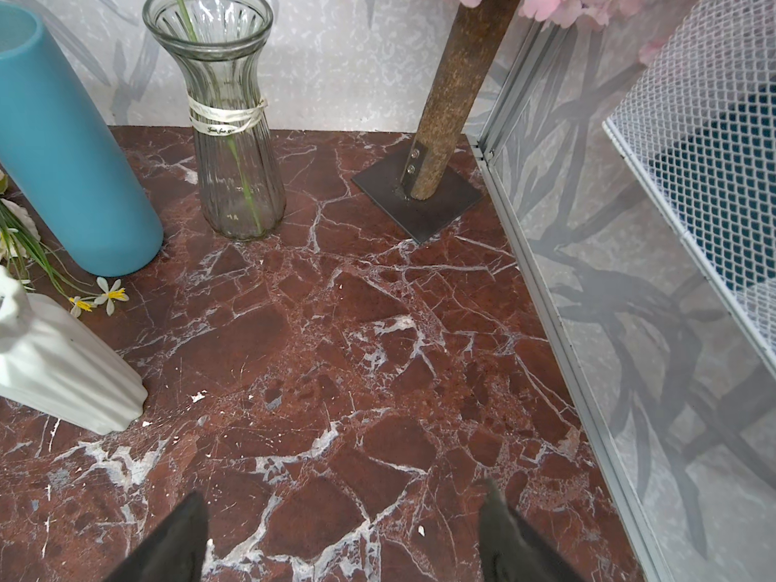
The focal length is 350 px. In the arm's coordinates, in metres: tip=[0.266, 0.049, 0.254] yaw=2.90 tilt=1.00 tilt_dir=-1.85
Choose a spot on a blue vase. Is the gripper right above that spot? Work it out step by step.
Blue vase: at (87, 169)
Going straight down, the gripper lands at: (326, 522)
Gap right in the picture ≈ -0.215 m
Gap up in the picture ≈ 0.242 m
Picture right, in the arm's axes = (cos(yaw), sin(yaw)) = (cos(2.90), sin(2.90)) = (-0.971, 0.239)
Picture up, in the arm's axes = (-sin(yaw), cos(yaw)) = (-0.239, -0.971)
Move = gap right × picture right + gap up × picture up = -0.215 × (-0.971, 0.239) + 0.242 × (-0.239, -0.971) = (0.151, -0.286) m
Target = tip + move = (0.266, 0.049) + (0.151, -0.286) = (0.417, -0.237) m
Length of the move = √(0.151² + (-0.286)²) = 0.323 m
Lined up (within 0.02 m)? 0.323 ≥ 0.02, so no
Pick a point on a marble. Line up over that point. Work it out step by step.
Marble: at (343, 359)
Going straight down, the gripper lands at: (326, 522)
Gap right in the picture ≈ 0.015 m
Gap up in the picture ≈ 0.147 m
Picture right, in the arm's axes = (cos(yaw), sin(yaw)) = (cos(2.90), sin(2.90)) = (-0.971, 0.239)
Picture up, in the arm's axes = (-sin(yaw), cos(yaw)) = (-0.239, -0.971)
Move = gap right × picture right + gap up × picture up = 0.015 × (-0.971, 0.239) + 0.147 × (-0.239, -0.971) = (-0.050, -0.139) m
Target = tip + move = (0.266, 0.049) + (-0.050, -0.139) = (0.216, -0.090) m
Length of the move = √((-0.050)² + (-0.139)²) = 0.148 m
Lined up already (within 0.02 m)? 0.148 ≥ 0.02, so no
